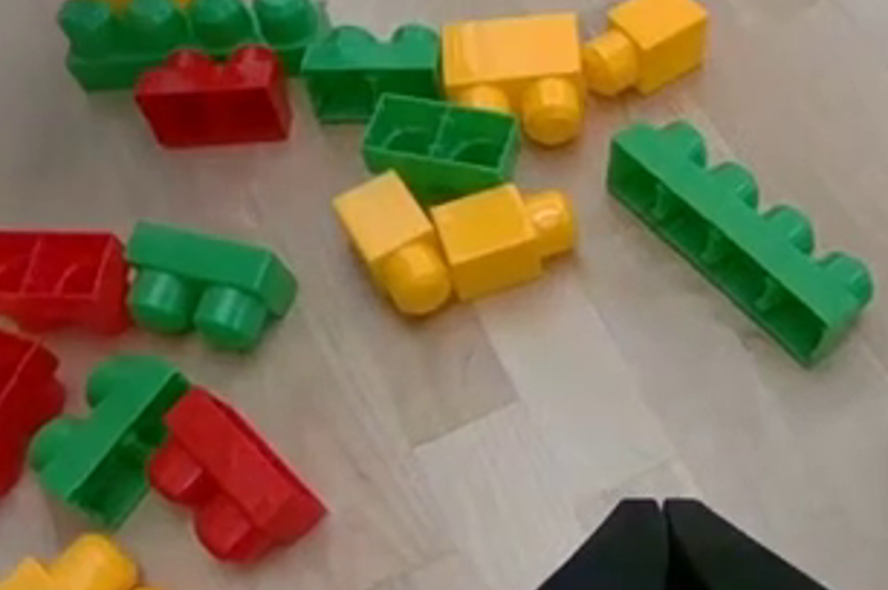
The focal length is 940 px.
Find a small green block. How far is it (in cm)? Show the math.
Location: (94, 449)
Edges: (65, 502), (159, 360)
Apparent size = sqrt((159 - 65)^2 + (502 - 360)^2) = 170 px
Physical size ≈ 6.2 cm
Distance from the camera = focal length * physical size / apparent size = 940 * 6.2 / 170 = 34.3 cm
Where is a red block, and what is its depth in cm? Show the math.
Location: (221, 475)
Edges: (165, 417), (282, 545)
Apparent size = sqrt((282 - 165)^2 + (545 - 417)^2) = 173 px
Physical size ≈ 6.7 cm
Distance from the camera = focal length * physical size / apparent size = 940 * 6.7 / 173 = 36.4 cm
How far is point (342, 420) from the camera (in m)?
0.385
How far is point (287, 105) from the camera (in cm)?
45.1
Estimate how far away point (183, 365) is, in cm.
39.9
